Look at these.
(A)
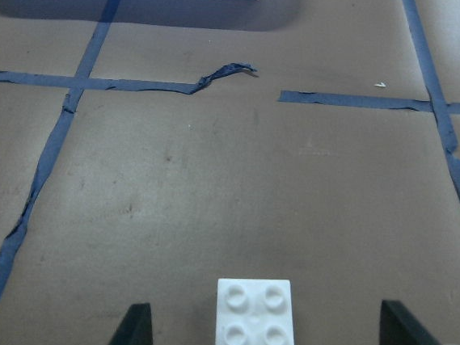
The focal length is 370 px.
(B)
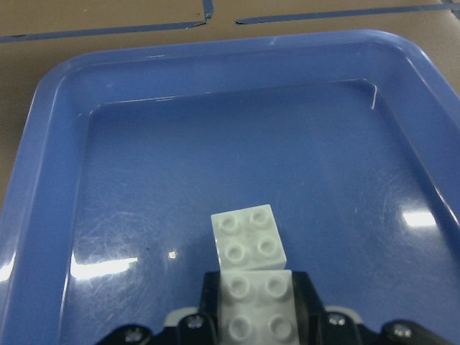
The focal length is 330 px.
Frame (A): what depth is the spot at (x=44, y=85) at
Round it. 25 cm
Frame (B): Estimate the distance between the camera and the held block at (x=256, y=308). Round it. 14 cm
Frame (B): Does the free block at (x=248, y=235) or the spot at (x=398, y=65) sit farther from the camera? The spot at (x=398, y=65)
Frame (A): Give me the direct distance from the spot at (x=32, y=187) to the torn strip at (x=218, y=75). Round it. 14 cm
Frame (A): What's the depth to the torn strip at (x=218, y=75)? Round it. 26 cm
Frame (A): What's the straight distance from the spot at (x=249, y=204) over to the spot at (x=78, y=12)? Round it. 21 cm
